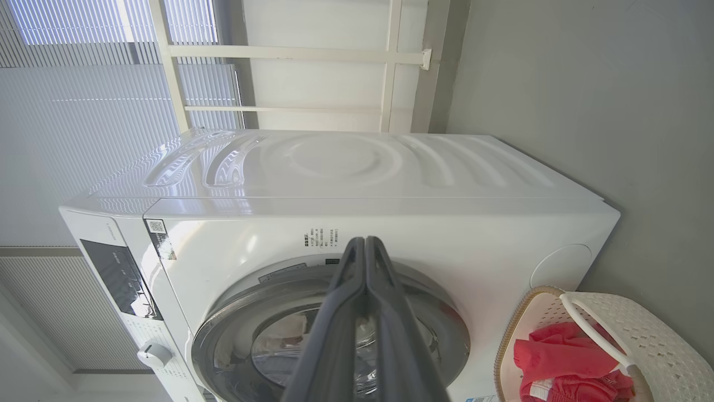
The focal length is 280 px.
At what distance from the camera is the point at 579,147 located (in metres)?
0.479

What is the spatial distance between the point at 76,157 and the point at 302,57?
41.92 inches

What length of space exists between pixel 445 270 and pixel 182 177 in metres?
0.441

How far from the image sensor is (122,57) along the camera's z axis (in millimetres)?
950

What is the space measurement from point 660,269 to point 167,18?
52.90 inches

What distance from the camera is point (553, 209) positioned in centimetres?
37.6

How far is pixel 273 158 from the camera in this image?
1.672 ft

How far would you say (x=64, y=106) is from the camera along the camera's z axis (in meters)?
1.006

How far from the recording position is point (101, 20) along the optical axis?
89.2 centimetres

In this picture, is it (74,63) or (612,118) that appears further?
(74,63)

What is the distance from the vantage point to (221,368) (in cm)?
43.2

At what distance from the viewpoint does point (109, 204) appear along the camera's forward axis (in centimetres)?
35.6

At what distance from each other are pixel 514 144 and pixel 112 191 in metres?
0.799

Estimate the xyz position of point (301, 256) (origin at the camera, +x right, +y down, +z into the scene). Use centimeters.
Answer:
(-7.8, 7.3, 37.4)

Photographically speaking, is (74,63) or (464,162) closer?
(464,162)

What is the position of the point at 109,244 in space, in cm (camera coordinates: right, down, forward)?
(-34.0, 5.5, 35.6)

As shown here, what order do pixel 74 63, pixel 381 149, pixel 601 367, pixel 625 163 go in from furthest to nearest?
pixel 74 63, pixel 381 149, pixel 625 163, pixel 601 367

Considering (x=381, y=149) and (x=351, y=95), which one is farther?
(x=351, y=95)

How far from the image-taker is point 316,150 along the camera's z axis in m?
0.552

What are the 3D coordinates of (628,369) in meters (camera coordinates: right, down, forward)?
(0.275, 0.168, 0.260)

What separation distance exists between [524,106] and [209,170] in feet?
2.249

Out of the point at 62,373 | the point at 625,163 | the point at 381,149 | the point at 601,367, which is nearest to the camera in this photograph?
the point at 601,367

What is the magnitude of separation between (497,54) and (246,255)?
803mm
